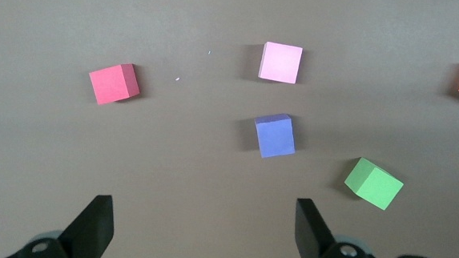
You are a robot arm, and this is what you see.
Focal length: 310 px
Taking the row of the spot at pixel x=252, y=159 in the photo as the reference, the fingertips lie below it.
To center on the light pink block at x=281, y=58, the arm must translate right.
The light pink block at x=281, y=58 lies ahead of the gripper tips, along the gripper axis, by 37.0 cm.
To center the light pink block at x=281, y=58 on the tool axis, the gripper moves 10.6 cm to the right and 9.3 cm up.
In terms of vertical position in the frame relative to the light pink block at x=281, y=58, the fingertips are further down.
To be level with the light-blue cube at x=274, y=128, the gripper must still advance 37.0 cm.
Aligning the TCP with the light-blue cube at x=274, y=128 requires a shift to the right.
